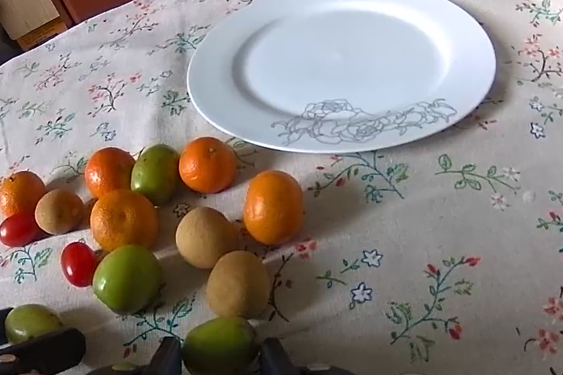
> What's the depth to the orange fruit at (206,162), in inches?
It's about 8.5 inches away.
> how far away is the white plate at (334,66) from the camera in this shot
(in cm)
Estimated at 25.8 centimeters.
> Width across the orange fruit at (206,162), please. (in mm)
30 millimeters wide.
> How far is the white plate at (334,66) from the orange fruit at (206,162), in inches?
4.6 inches
